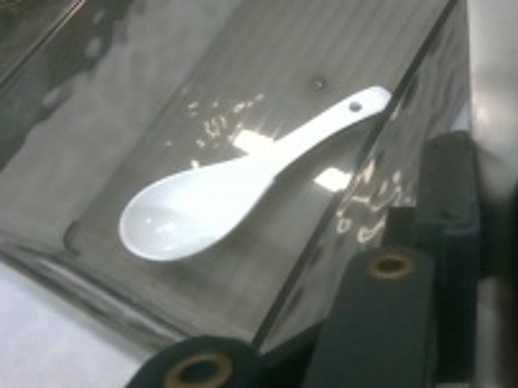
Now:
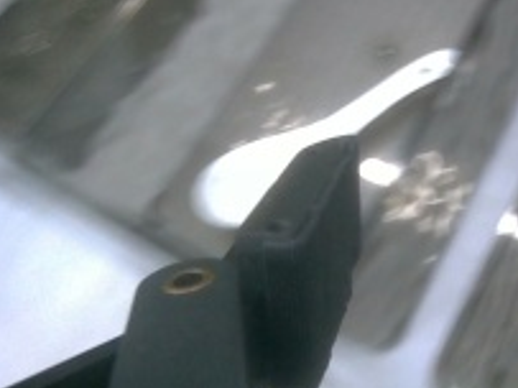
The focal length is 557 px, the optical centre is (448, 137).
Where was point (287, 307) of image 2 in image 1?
on the gripper
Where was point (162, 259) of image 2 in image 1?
[81, 290]
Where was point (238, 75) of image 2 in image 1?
[166, 101]
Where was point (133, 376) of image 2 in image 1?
on the gripper
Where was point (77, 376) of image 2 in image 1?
on the gripper
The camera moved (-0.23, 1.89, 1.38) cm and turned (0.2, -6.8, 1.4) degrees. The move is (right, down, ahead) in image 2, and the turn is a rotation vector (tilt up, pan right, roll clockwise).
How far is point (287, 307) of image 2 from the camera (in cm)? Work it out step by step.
Match in image 1: it moves with the camera, so can't triangulate
Estimated depth ≈ 6.9 cm
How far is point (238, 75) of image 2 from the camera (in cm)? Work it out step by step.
Match in image 1: (166, 101)
Lens distortion: small
Without the rotation = (166, 101) rotated by (-0.2, 6.8, -1.4) degrees = (244, 110)
Disparity in y = 110 − 75 = 35 px
Pixels from centre = 110 − 137 = -27 px
Depth = (focal length × move down − pixels from centre × move ahead) ÷ disparity = (557 × 1.89 − (-27) × 1.38) ÷ 35 = (1052.73 − (-37.26)) ÷ 35 = 1089.99 ÷ 35 = 31.1 cm
